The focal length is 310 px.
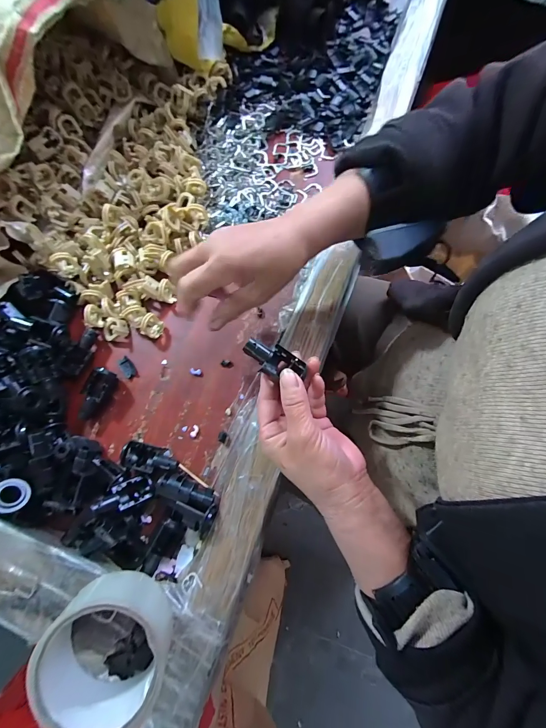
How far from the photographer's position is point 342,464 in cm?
22.2

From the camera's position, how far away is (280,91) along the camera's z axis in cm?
42.1

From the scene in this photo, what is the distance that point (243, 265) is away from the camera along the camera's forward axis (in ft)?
0.780

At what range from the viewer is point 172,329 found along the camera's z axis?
13.47 inches

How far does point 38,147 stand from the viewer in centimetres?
36.3

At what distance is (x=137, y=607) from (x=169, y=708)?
8.1 centimetres

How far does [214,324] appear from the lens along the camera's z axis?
26.5cm

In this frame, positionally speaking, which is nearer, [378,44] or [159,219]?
[159,219]

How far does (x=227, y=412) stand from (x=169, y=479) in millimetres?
83

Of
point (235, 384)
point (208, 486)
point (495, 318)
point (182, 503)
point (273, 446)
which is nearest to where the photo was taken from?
point (495, 318)

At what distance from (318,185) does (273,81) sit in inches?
6.07

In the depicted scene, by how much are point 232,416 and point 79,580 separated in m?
0.189

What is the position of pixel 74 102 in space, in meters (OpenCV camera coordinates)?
(-0.239, -0.309, 0.381)

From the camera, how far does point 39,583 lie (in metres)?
0.241

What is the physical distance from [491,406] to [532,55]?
9.38 inches

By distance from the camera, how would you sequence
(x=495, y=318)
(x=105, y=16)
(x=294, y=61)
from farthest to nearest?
(x=294, y=61)
(x=105, y=16)
(x=495, y=318)

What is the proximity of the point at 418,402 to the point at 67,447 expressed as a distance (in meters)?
0.308

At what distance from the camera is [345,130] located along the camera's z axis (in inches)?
16.19

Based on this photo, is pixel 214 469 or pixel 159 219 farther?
pixel 159 219

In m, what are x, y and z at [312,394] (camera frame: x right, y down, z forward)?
(0.032, 0.027, 0.258)

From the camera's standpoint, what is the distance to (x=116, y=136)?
15.83 inches

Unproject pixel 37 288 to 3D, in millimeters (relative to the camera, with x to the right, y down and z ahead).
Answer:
(-254, -80, 327)

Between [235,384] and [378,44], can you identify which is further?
[378,44]
